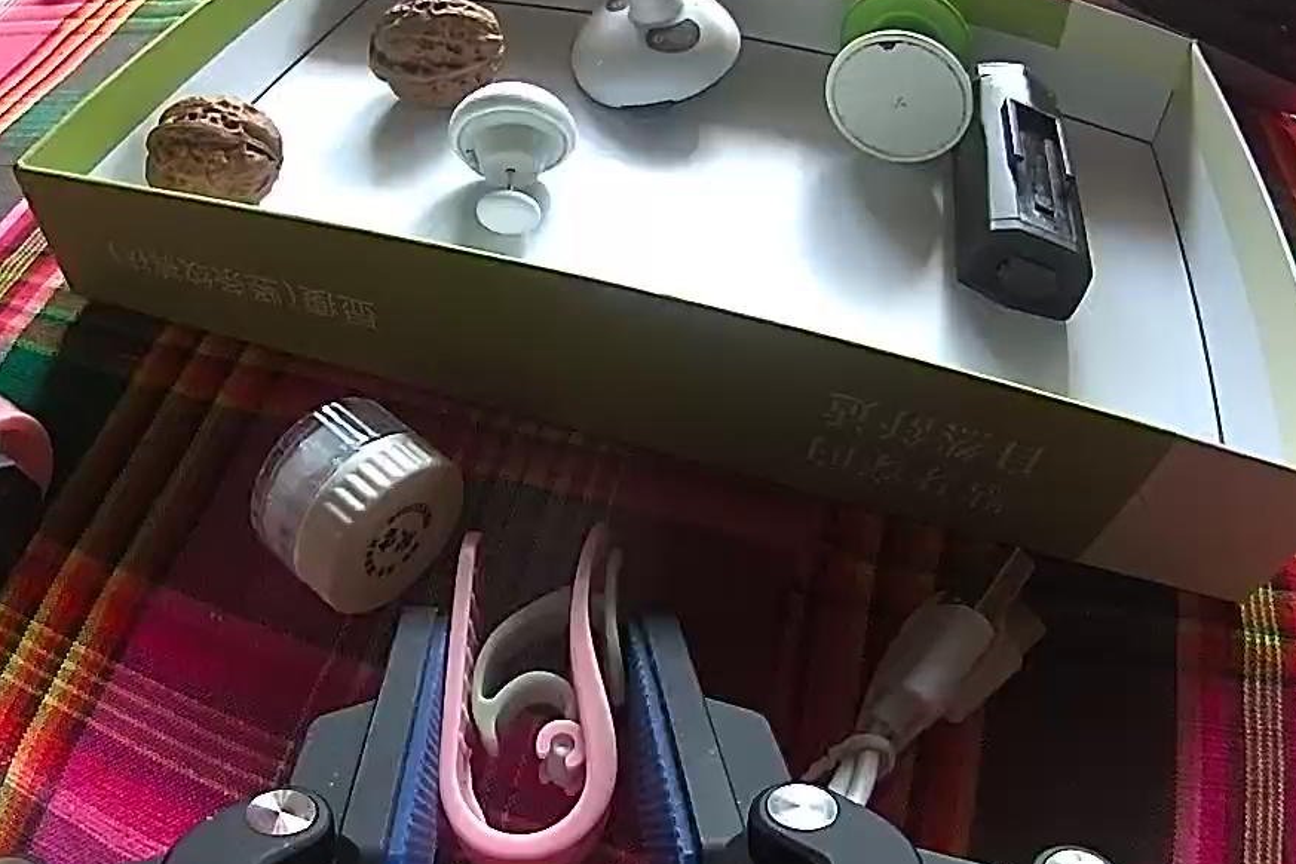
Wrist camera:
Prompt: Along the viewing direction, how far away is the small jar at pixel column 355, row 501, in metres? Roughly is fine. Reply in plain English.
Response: Measured from the camera, the small jar at pixel column 355, row 501 is 0.12 m away.

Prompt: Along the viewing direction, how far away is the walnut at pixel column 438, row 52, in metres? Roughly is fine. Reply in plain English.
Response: Measured from the camera, the walnut at pixel column 438, row 52 is 0.20 m away.

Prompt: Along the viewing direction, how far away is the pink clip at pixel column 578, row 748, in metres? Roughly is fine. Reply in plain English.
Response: Measured from the camera, the pink clip at pixel column 578, row 748 is 0.10 m away.

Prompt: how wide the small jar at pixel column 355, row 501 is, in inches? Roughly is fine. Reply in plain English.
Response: From the image, the width of the small jar at pixel column 355, row 501 is estimated at 1 in.

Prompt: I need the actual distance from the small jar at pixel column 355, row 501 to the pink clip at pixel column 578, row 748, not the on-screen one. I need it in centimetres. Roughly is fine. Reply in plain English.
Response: distance from the small jar at pixel column 355, row 501 to the pink clip at pixel column 578, row 748 is roughly 4 cm

